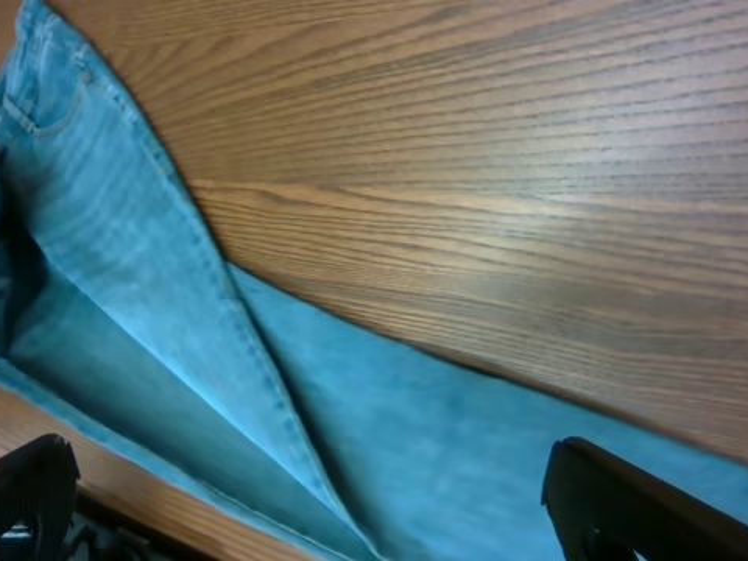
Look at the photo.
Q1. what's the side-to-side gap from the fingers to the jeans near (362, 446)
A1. right: 40 mm

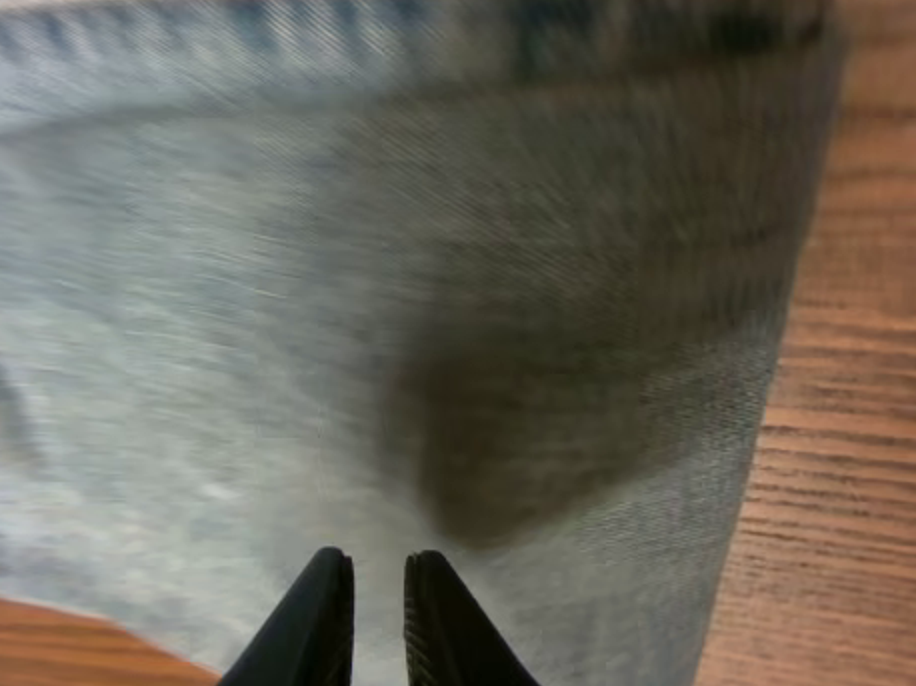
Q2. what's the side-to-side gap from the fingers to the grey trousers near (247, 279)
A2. left: 28 mm

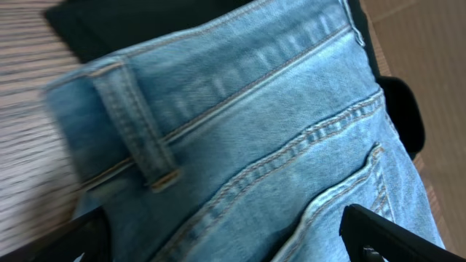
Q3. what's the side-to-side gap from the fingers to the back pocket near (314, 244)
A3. right: 46 mm

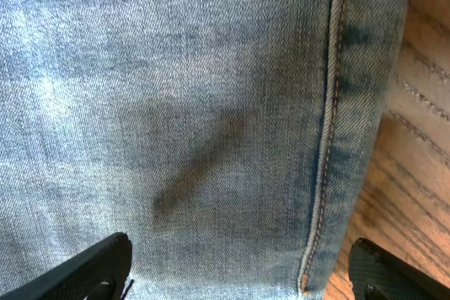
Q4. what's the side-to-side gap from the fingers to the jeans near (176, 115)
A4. left: 22 mm

